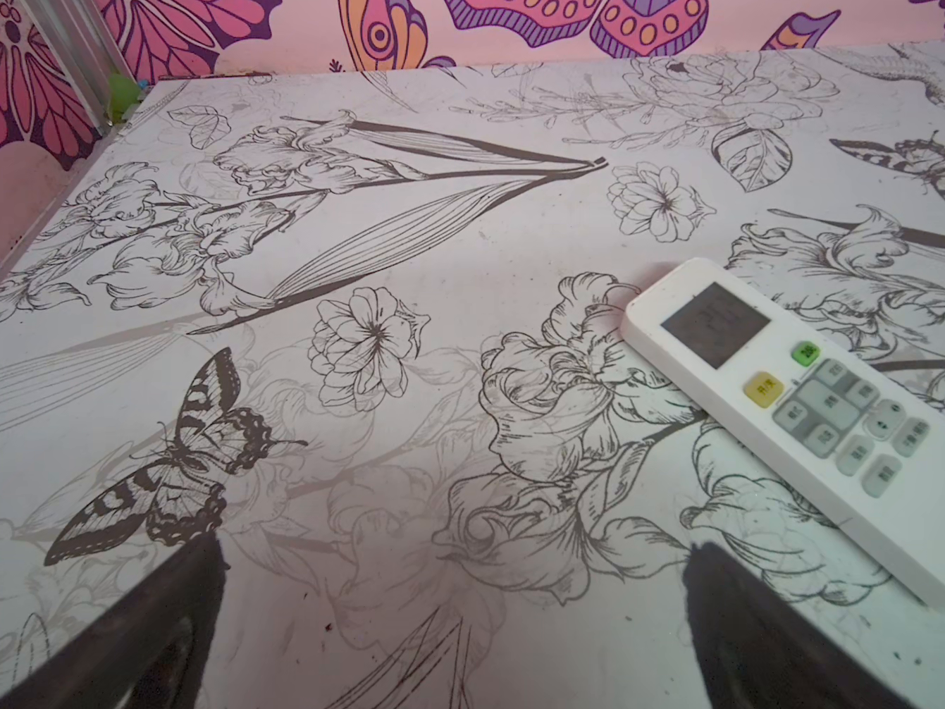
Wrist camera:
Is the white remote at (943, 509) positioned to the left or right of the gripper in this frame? Going by the photo, right.
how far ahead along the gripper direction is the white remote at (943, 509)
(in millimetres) 42mm from the fingertips.
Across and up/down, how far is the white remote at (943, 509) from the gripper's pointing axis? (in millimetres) Move the gripper 156mm to the right and 33mm down.
